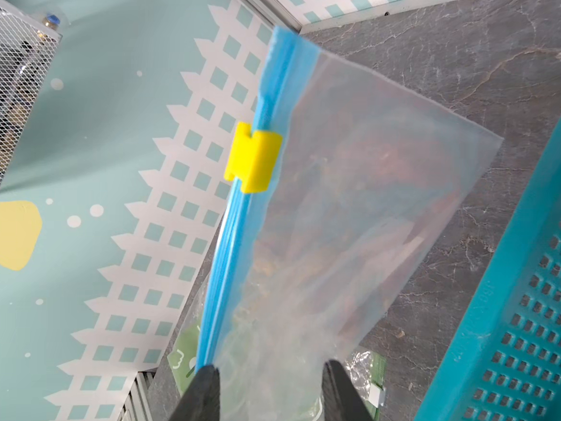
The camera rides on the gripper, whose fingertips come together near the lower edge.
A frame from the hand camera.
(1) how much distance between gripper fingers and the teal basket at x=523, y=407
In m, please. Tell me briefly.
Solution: Approximately 0.187 m.
